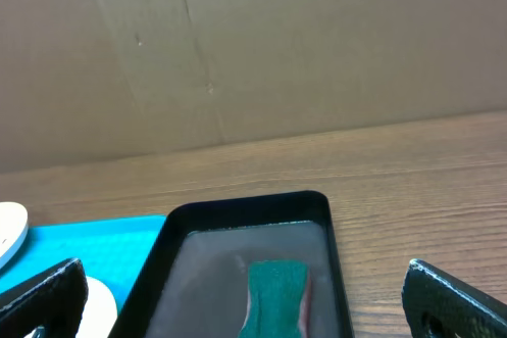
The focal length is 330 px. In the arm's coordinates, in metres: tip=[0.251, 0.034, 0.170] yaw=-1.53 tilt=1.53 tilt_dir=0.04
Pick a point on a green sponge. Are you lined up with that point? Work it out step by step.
Green sponge: at (279, 278)
Going straight down, the gripper lands: below the image
Error right in the image ≈ 0.001 m
Error up in the image ≈ 0.139 m
Image right, in the arm's axes = (cos(yaw), sin(yaw)) = (cos(-1.53), sin(-1.53)) = (0.041, -0.999)
Image up, in the arm's axes = (-sin(yaw), cos(yaw)) = (0.999, 0.041)
Move = error right × image right + error up × image up = 0.001 × (0.041, -0.999) + 0.139 × (0.999, 0.041) = (0.139, 0.005) m
Goal = tip + move = (0.251, 0.034) + (0.139, 0.005) = (0.390, 0.039) m
Distance to move = √(0.139² + 0.005²) = 0.139 m
Lined up (within 0.02 m)? 0.139 ≥ 0.02, so no
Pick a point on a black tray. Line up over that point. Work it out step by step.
Black tray: at (219, 234)
Going straight down, the gripper lands: below the image
Error right in the image ≈ -0.067 m
Error up in the image ≈ 0.248 m
Image right, in the arm's axes = (cos(yaw), sin(yaw)) = (cos(-1.53), sin(-1.53)) = (0.041, -0.999)
Image up, in the arm's axes = (-sin(yaw), cos(yaw)) = (0.999, 0.041)
Move = error right × image right + error up × image up = -0.067 × (0.041, -0.999) + 0.248 × (0.999, 0.041) = (0.245, 0.077) m
Goal = tip + move = (0.251, 0.034) + (0.245, 0.077) = (0.496, 0.111) m
Distance to move = √(0.245² + 0.077²) = 0.257 m
Already lined up (within 0.02 m)? 0.257 ≥ 0.02, so no
